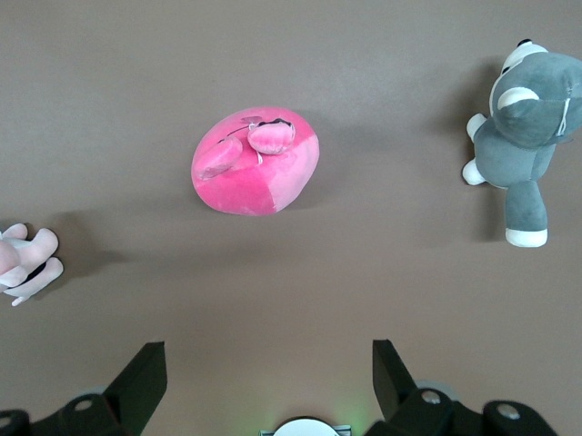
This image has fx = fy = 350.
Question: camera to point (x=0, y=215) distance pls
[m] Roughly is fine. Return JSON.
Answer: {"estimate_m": 0.61}

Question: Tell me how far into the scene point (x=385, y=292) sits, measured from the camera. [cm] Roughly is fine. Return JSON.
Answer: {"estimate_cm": 62}

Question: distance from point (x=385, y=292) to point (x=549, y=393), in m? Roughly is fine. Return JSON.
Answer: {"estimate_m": 0.38}

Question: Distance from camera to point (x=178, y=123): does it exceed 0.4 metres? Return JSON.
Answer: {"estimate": true}

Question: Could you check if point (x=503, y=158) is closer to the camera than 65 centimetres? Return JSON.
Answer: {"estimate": true}

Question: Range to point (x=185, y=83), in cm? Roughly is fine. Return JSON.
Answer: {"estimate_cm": 55}

